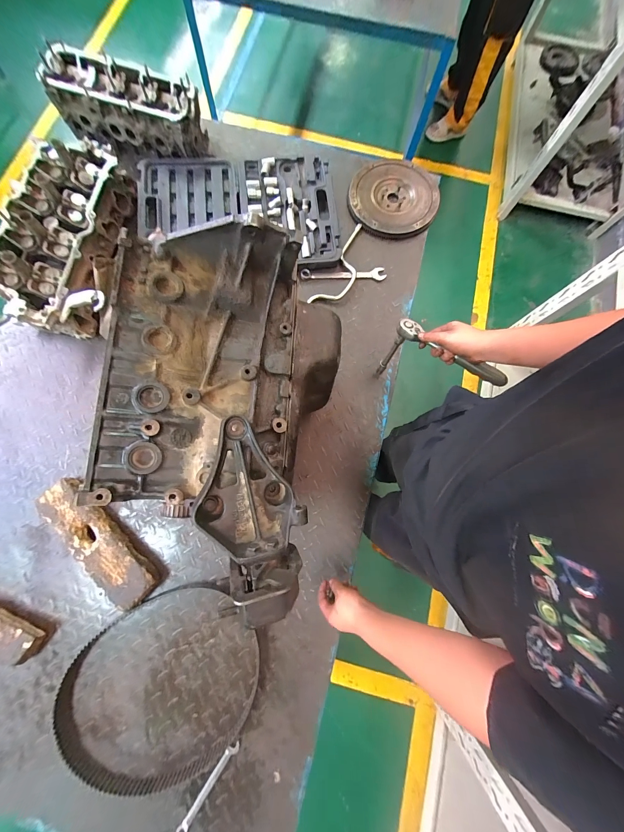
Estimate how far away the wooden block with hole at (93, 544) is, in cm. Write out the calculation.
Edges: (48, 489), (148, 595)
Physical size across the view ≈ 32.8 cm
Size in the image = √((148 - 48)² + (595 - 489)²) = 146 px
Focal length ≈ 280 px
Depth = focal length · physical size / size in the image = 280 · 32.8 / 146 = 62.9 cm
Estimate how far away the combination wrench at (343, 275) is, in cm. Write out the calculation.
Edges: (300, 274), (386, 274)
Physical size across the view ≈ 25.2 cm
Size in the image = 386 - 300 = 86 px
Depth = focal length · physical size / size in the image = 280 · 25.2 / 86 = 82.0 cm
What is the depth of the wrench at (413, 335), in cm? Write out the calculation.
Edges: (376, 369), (507, 382)
Physical size across the view ≈ 30.4 cm
Size in the image = √((507 - 376)² + (382 - 369)²) = 132 px
Depth = focal length · physical size / size in the image = 280 · 30.4 / 132 = 64.5 cm
